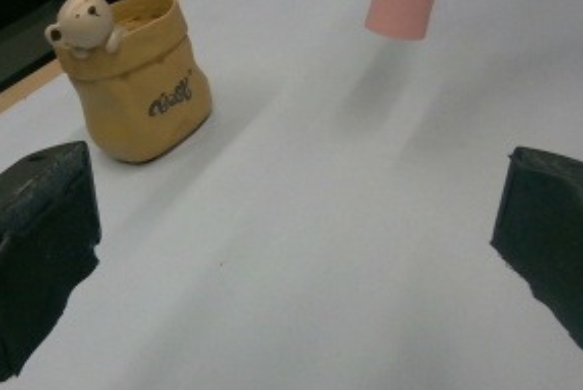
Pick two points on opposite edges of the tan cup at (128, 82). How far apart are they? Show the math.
Physical size ~ 7.1 cm
Edges: (81, 103), (192, 56)
Size in the image = sqrt((192 - 81)**2 + (103 - 56)**2) = 121 px
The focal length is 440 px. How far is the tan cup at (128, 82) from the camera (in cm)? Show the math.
Depth = focal length * physical size / size in the image = 440 * 7.1 / 121 = 25.8 cm
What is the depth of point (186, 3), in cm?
49.8
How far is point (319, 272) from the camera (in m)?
0.19
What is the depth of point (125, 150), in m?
0.27
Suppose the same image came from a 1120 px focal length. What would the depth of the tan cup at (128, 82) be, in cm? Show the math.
Depth = focal length * physical size / size in the image = 1120 * 7.1 / 121 = 65.7 cm
